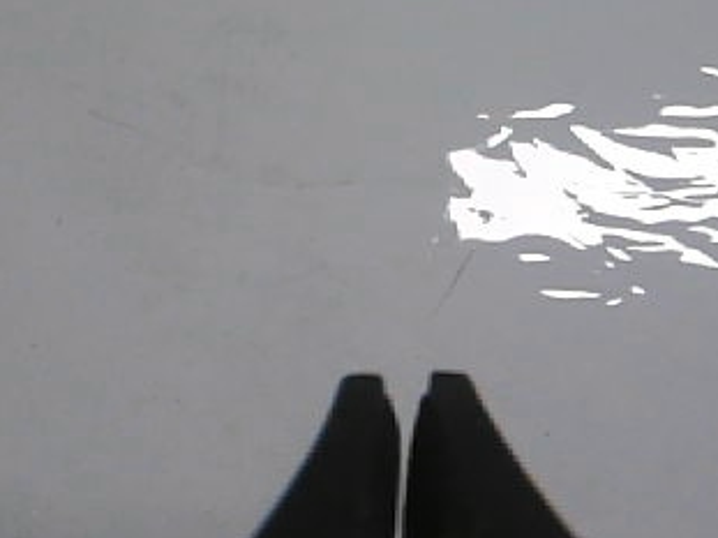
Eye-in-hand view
Q: Is pixel (x=490, y=359) farther from the camera than pixel (x=372, y=462)? Return a boolean.
A: True
Q: I'm wondering how far pixel (x=10, y=511) is from pixel (x=490, y=359). I need it in mm. Roughly is fine. Number only.
A: 97
Q: Need depth of pixel (x=19, y=423) from the camera. I need it in mm. Roughly is fine. Number only.
A: 234
Q: If you stretched a string from pixel (x=19, y=423) straight to pixel (x=81, y=243), how long would it be? I need it in mm. Roughly is fine. Number only.
A: 39
Q: Could you tell me how far apart pixel (x=536, y=409) and pixel (x=372, y=462) really are? I need it in mm. Roughly is fine. Number only.
A: 138
